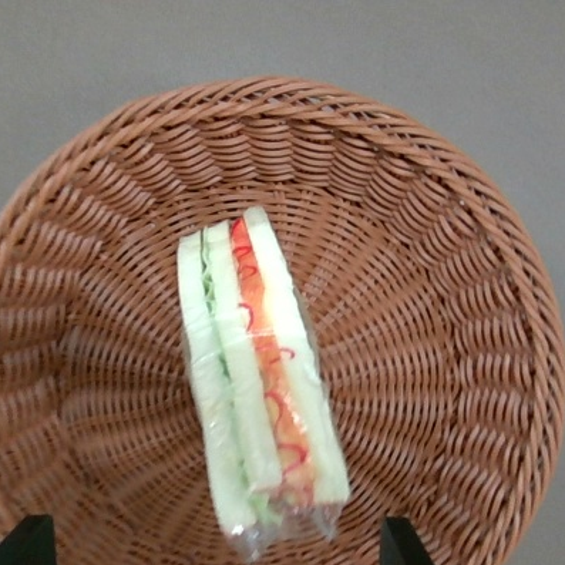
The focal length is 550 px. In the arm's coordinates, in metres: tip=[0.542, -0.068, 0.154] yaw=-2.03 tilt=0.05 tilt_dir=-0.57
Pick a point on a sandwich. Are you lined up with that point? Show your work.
Sandwich: at (256, 379)
Where the gripper would land: (226, 492)
Error right in the image ≈ 0.010 m
Error up in the image ≈ 0.035 m
Image right, in the arm's axes = (cos(yaw), sin(yaw)) = (cos(-2.03), sin(-2.03)) = (-0.443, -0.896)
Image up, in the arm's axes = (-sin(yaw), cos(yaw)) = (0.896, -0.443)
Move = error right × image right + error up × image up = 0.010 × (-0.443, -0.896) + 0.035 × (0.896, -0.443) = (0.027, -0.024) m
Goal = tip + move = (0.542, -0.068) + (0.027, -0.024) = (0.569, -0.092) m
Distance to move = √(0.027² + (-0.024)²) = 0.036 m
Lined up (within 0.02 m)? 0.036 ≥ 0.02, so no
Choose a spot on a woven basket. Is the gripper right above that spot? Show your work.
Woven basket: at (471, 357)
Where the gripper would land: (226, 492)
Error right in the image ≈ 0.124 m
Error up in the image ≈ 0.031 m
Image right, in the arm's axes = (cos(yaw), sin(yaw)) = (cos(-2.03), sin(-2.03)) = (-0.443, -0.896)
Image up, in the arm's axes = (-sin(yaw), cos(yaw)) = (0.896, -0.443)
Move = error right × image right + error up × image up = 0.124 × (-0.443, -0.896) + 0.031 × (0.896, -0.443) = (-0.027, -0.125) m
Goal = tip + move = (0.542, -0.068) + (-0.027, -0.125) = (0.515, -0.193) m
Distance to move = √((-0.027)² + (-0.125)²) = 0.128 m
Lined up (within 0.02 m)? 0.128 ≥ 0.02, so no
